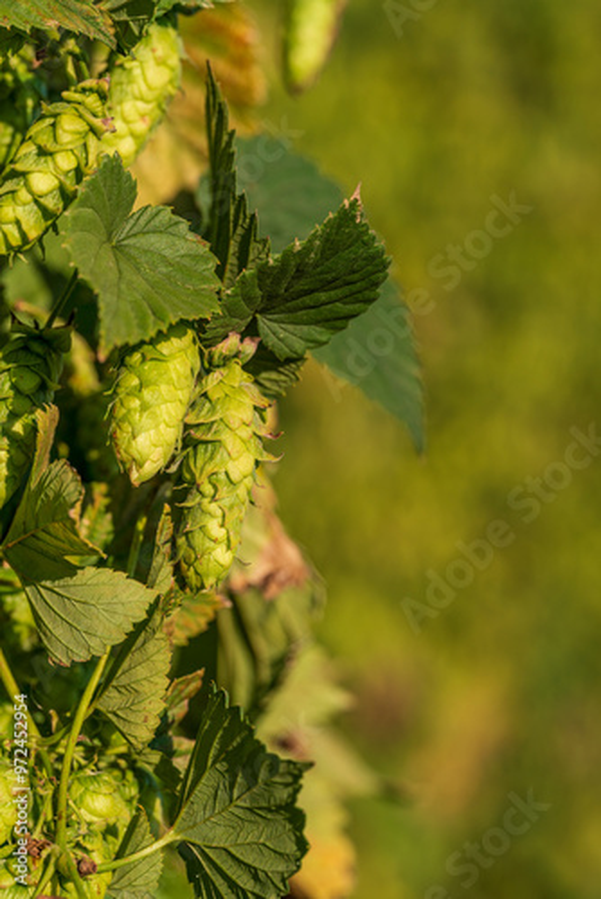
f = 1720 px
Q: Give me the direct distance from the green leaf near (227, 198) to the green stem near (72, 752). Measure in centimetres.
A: 11.4 cm
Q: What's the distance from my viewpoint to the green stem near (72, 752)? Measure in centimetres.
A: 32.2 cm
